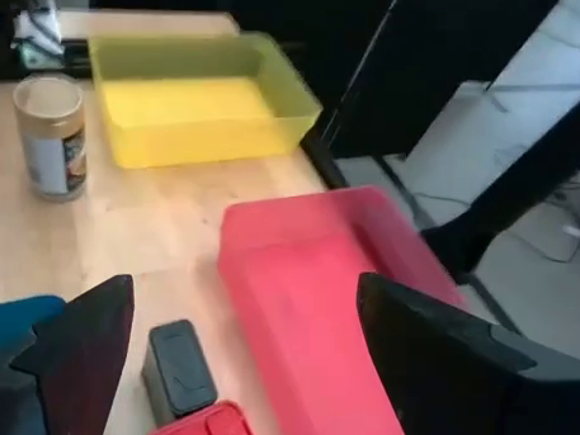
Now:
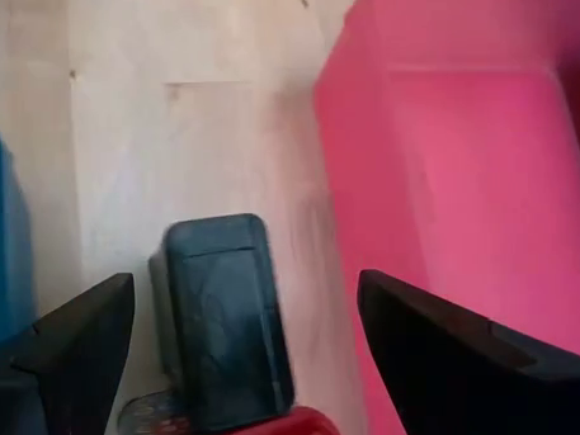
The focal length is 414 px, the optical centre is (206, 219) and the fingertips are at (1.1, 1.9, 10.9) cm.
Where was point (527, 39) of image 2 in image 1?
[327, 218]
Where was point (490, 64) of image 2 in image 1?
[311, 233]
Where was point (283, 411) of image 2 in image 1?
[212, 402]
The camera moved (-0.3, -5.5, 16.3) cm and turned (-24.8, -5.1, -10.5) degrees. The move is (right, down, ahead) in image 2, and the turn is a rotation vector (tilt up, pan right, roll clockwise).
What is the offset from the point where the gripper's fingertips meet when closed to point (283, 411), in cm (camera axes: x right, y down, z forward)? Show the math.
In image 1: (212, 402)
Lens distortion: small
With the camera's turn undone = (212, 402) rotated by (24.8, 5.1, 10.5) degrees = (232, 215)
Shift in y = 215 - 411 = -196 px
Pixels from centre = 215 - 219 = -4 px
Depth = (focal length * move down - pixels from centre * move ahead) / shift = (414 * (-5.5) - (-4) * 16.3) / (-196) = (-2277 - (-65.2)) / (-196) = -2211.8 / (-196) = 11.3 cm
Right of the camera = (x - centre x) * depth / focal length = (283 - 206) * 11.3 / 414 = 2.1 cm
Down from the camera = (y - centre y) * depth / focal length = (411 - 219) * 11.3 / 414 = 5.2 cm
Offset = (right, down, depth) - fingertips = (2.1, 5.2, 11.3) - (1.1, 1.9, 10.9) = (1.0, 3.3, 0.4) cm
Would closing now pinch that exact spot? no
